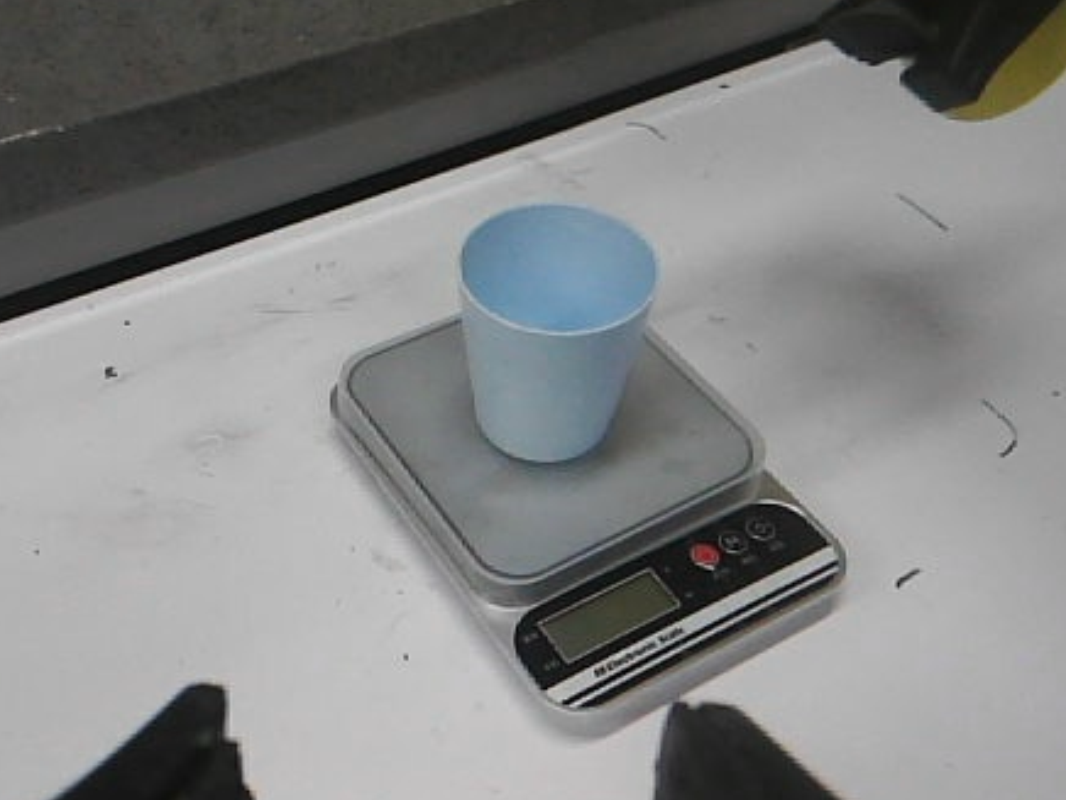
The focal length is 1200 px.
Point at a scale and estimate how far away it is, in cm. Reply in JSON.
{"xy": [624, 568], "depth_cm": 47.7}
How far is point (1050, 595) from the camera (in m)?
0.502
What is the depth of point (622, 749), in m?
0.449
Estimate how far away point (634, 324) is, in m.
0.433
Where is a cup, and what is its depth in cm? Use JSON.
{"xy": [558, 280], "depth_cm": 48.4}
